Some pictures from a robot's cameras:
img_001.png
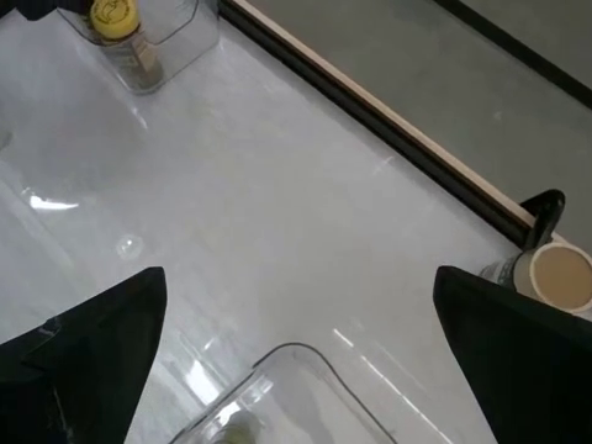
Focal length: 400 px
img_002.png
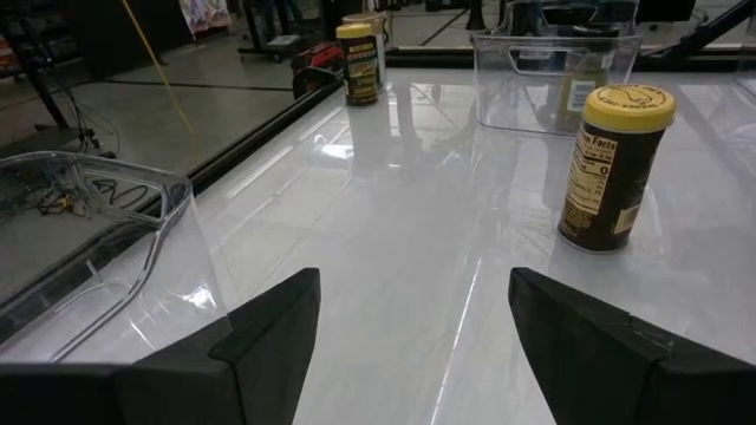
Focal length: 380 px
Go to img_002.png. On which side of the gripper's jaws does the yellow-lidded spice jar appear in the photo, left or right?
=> right
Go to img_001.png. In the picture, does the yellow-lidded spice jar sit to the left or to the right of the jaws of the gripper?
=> left
